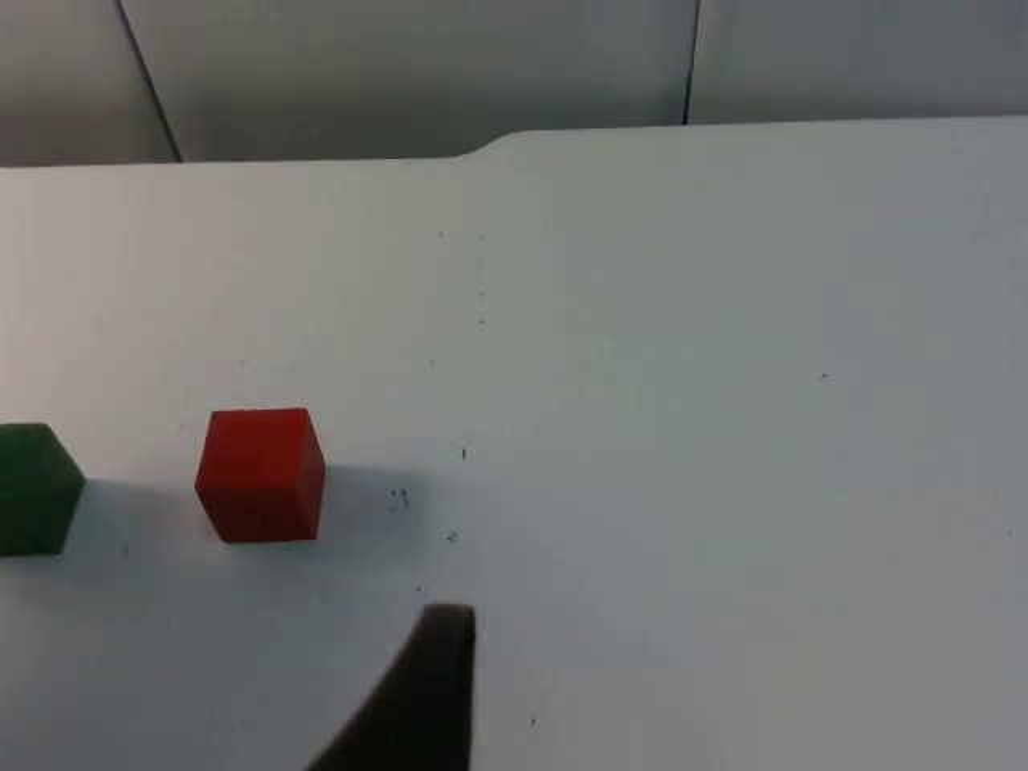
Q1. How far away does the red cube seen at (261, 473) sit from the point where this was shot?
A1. 481 millimeters

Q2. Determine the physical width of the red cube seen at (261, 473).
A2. 66 millimeters

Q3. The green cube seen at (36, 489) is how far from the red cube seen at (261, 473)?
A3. 114 millimeters

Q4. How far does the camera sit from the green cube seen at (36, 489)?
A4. 491 millimeters

